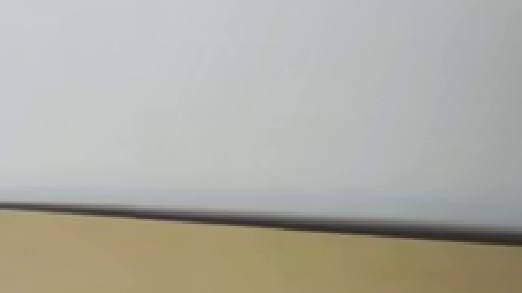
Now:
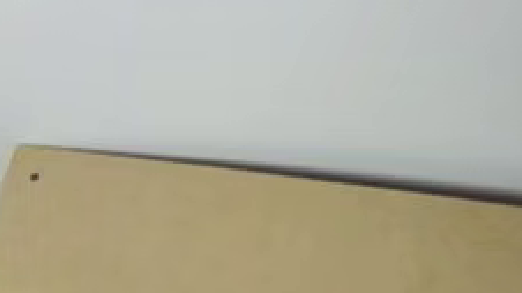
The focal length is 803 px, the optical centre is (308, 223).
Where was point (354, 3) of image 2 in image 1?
[137, 42]
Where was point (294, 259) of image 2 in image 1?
out of view
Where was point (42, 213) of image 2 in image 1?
out of view
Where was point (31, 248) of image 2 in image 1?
out of view
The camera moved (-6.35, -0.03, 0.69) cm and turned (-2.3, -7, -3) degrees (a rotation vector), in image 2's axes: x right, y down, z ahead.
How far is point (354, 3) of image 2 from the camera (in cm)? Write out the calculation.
In image 1: (137, 42)
Lens distortion: too large to triangulate
Depth ~ 44.3 cm
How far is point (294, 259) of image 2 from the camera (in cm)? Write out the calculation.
In image 1: out of view, so can't triangulate
Depth ~ 52.7 cm
